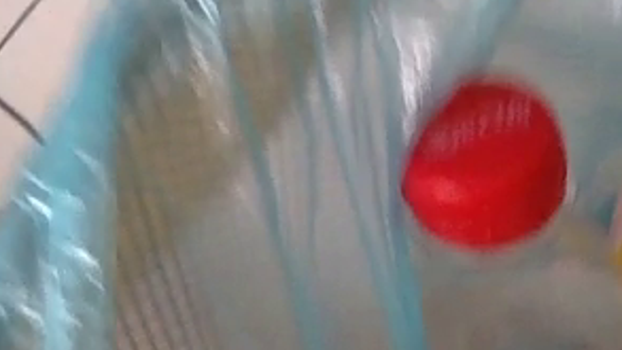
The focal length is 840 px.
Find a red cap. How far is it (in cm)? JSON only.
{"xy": [482, 183], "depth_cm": 14.5}
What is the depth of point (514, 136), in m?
0.146
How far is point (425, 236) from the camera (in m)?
0.160
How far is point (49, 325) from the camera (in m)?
0.117
